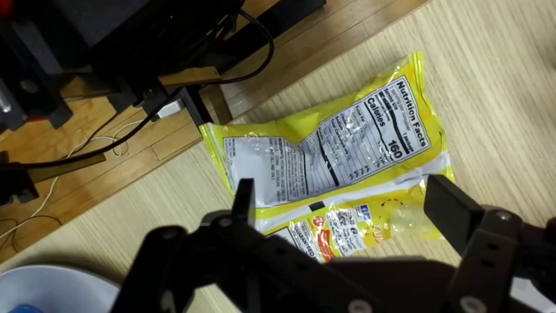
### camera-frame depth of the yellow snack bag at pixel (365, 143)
202 mm

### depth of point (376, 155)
201 mm

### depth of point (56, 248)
307 mm

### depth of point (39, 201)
1188 mm

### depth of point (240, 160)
207 mm

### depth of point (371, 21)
907 mm

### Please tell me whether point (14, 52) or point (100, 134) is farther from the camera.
point (100, 134)

